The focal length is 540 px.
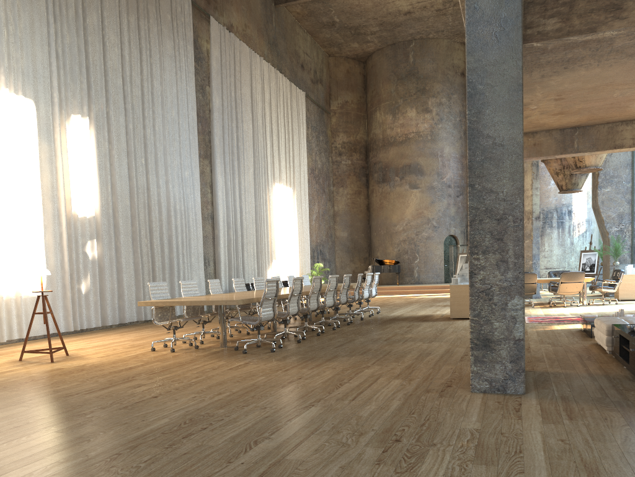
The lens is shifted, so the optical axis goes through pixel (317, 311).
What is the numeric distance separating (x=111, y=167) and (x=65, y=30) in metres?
2.72

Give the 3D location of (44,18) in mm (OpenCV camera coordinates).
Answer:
(-5167, -5552, 10308)

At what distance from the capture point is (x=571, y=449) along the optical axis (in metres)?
3.19

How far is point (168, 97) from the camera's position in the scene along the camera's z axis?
14.0 metres

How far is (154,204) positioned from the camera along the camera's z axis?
13.4m

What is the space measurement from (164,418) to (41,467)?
1.12 m

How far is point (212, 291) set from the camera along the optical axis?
9697mm

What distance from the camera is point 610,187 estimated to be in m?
16.7

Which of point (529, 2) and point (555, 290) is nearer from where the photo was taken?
point (529, 2)

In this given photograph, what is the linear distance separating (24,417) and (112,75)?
1003cm

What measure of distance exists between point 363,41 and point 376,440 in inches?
1000

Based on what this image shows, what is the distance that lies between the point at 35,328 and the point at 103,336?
1.20 meters

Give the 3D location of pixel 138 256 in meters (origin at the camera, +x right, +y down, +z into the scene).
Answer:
(-4.19, -1.31, 12.75)

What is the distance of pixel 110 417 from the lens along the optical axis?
14.2ft

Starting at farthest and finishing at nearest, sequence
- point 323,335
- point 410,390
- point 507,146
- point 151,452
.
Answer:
point 323,335
point 410,390
point 507,146
point 151,452

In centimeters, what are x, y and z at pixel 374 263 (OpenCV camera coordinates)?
(288, -250, 2766)

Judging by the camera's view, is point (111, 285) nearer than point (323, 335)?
No

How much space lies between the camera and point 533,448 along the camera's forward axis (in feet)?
10.7

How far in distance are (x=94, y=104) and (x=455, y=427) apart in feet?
35.8

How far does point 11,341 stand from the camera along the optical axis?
32.1ft

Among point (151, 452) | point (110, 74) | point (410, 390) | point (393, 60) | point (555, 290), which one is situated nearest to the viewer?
point (151, 452)

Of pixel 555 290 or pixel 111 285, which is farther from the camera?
pixel 555 290

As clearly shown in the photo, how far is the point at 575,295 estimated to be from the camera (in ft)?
60.4
